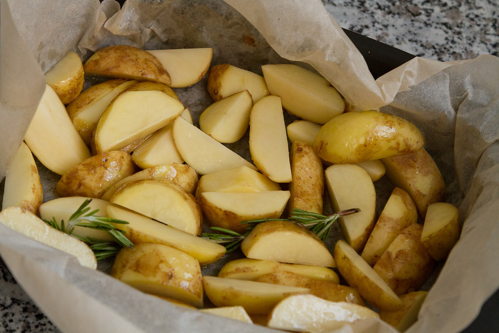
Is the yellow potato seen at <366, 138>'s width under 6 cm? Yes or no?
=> Yes
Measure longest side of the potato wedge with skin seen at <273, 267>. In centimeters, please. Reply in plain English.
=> 6.5 cm or so.
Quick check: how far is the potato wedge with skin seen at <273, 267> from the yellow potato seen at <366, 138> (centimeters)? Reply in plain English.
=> About 10.1 cm apart.
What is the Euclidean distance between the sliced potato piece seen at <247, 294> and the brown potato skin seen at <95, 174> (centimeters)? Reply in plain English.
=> Estimated: 12.3 cm.
